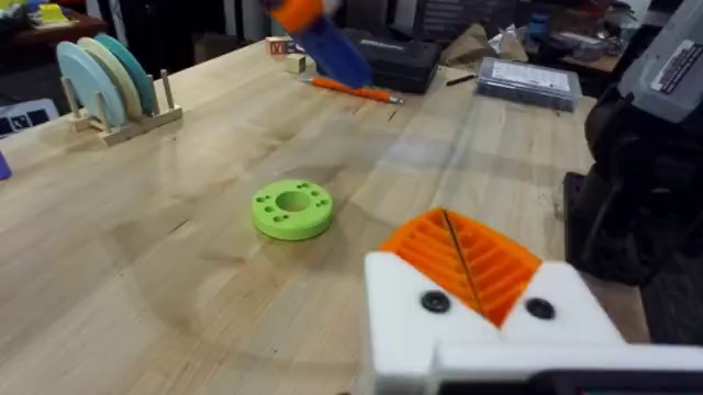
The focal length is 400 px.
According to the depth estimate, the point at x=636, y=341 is 34.1 cm from the camera.
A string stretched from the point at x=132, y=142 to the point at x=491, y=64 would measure 75.1 cm.
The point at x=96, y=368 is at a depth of 29.0 cm.
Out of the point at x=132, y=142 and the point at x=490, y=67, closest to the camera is the point at x=132, y=142.
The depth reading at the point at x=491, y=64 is 90.5 cm.
